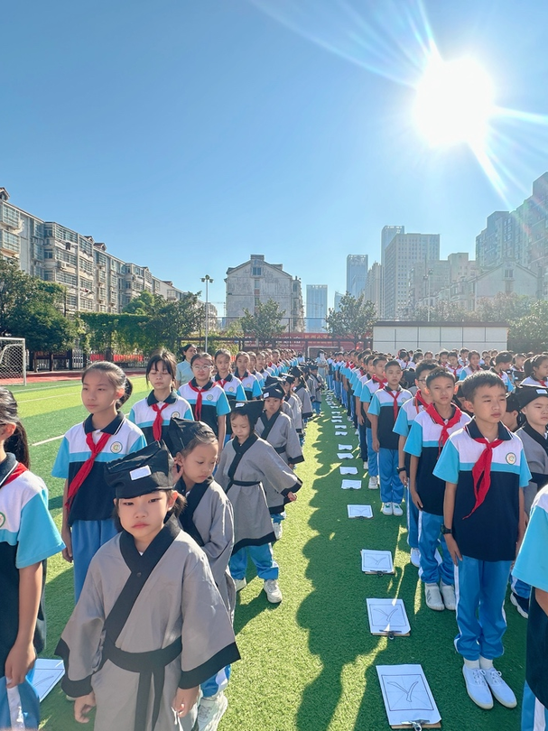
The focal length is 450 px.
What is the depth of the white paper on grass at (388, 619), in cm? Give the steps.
Endpoints: (368, 617), (407, 617)
Real size ≈ 31.2 cm
Apparent size = 407 - 368 = 39 px
Distance from the camera = focal length × real size / apparent size = 450 × 31.2 / 39 = 360.0 cm
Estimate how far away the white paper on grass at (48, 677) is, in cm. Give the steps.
Endpoints: (42, 658), (42, 701)
Real size ≈ 28.4 cm
Apparent size = 701 - 658 = 43 px
Distance from the camera = focal length × real size / apparent size = 450 × 28.4 / 43 = 297.2 cm
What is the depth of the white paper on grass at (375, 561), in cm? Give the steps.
Endpoints: (361, 561), (393, 562)
Real size ≈ 32.4 cm
Apparent size = √((393 - 361)² + (562 - 561)²) = 32 px
Distance from the camera = focal length × real size / apparent size = 450 × 32.4 / 32 = 455.6 cm
